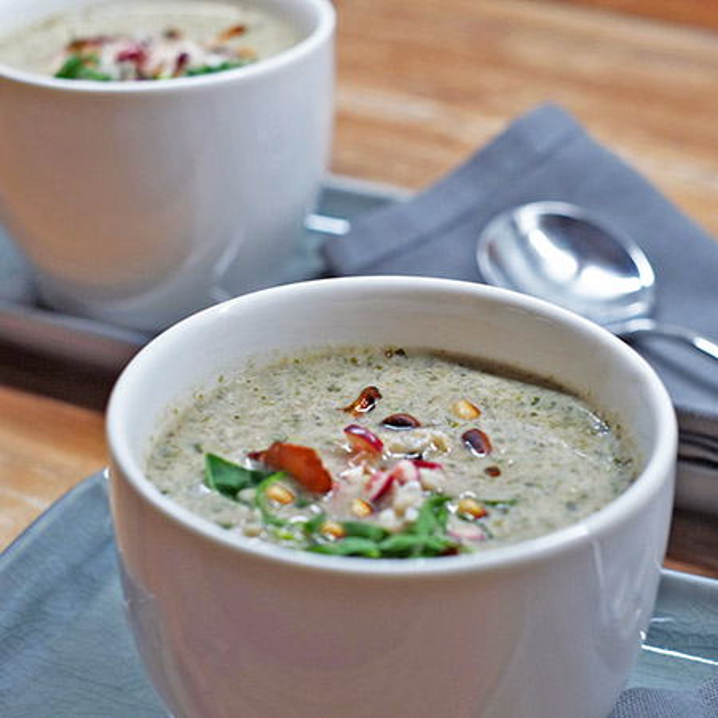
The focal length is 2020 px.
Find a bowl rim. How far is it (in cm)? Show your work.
Position in the image: (441, 564)
Endpoints: (110, 439), (675, 453)
Size in the image = √((675 - 110)² + (453 - 439)²) = 565 px
True size ≈ 12.0 cm
Depth = focal length · true size / size in the image = 2020 · 12.0 / 565 = 42.9 cm
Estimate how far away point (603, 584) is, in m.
0.434
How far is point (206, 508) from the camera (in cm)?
45.6
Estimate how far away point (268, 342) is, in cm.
51.5
